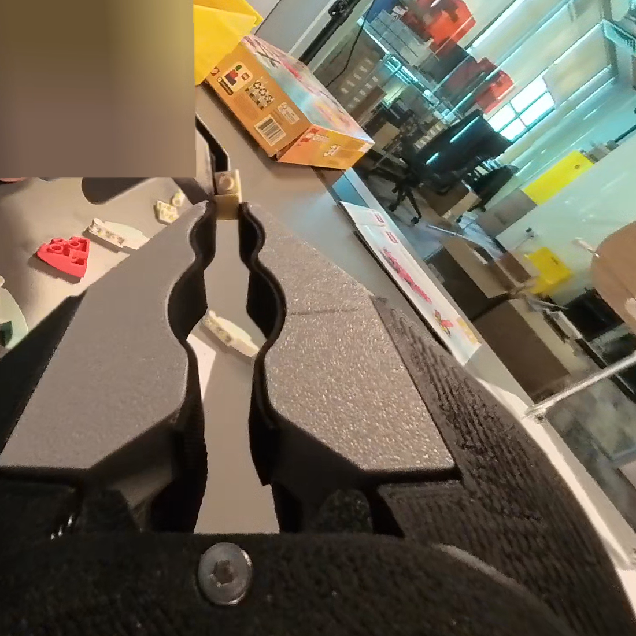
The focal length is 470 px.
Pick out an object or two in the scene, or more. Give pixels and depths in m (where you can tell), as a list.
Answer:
- red wedge plate [64,255]: 0.206 m
- small tan brick [226,196]
- orange toy box [287,109]: 0.498 m

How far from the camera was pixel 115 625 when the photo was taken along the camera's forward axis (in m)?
0.048

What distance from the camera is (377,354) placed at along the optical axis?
3.46 inches

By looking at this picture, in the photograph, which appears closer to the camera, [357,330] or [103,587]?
[103,587]

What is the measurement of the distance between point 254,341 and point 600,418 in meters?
4.841

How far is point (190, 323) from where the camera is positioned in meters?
0.105

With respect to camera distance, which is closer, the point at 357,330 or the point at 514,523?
the point at 514,523

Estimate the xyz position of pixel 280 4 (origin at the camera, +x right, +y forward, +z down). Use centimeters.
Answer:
(-28.5, 325.9, -241.1)

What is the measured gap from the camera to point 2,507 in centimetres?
5.8

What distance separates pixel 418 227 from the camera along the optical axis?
443.6cm

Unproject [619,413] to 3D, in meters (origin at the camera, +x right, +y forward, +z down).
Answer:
(2.700, 5.157, 0.795)

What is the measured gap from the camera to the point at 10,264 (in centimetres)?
18.9

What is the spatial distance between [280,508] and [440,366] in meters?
0.173

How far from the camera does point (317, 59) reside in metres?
3.482

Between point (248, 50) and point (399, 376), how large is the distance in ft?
1.746

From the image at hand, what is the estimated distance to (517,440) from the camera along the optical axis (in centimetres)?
7.8

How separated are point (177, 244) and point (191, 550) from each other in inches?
2.77

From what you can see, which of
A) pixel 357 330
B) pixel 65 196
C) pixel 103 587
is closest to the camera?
pixel 103 587
